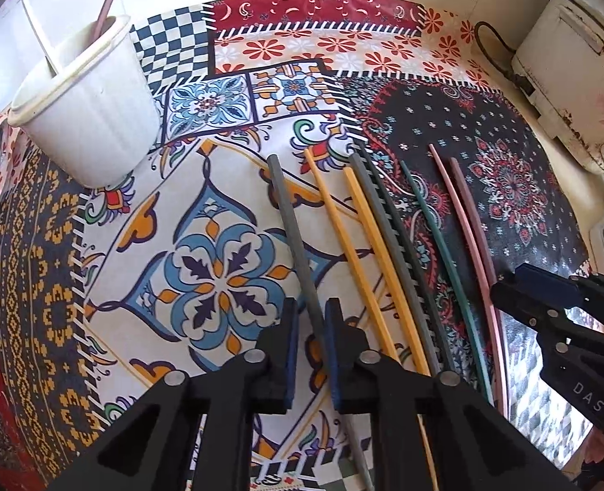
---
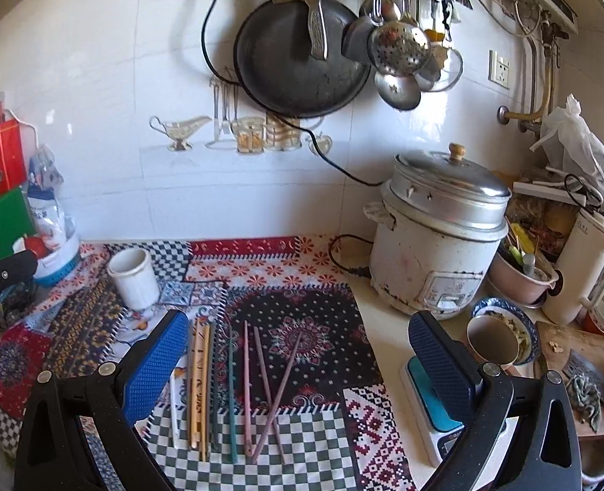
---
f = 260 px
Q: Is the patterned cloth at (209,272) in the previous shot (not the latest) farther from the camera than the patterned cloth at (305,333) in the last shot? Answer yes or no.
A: no
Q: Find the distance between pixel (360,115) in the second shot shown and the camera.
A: roughly 0.466 metres
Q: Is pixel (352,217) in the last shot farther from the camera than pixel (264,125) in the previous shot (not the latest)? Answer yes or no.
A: yes
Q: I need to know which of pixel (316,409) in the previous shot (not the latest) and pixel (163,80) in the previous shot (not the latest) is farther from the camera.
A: pixel (163,80) in the previous shot (not the latest)
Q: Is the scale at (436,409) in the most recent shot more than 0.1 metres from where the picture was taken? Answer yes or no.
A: yes
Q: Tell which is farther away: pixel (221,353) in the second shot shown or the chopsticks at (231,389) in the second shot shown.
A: pixel (221,353) in the second shot shown
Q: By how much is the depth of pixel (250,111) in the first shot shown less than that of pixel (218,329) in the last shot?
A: 0.247 metres
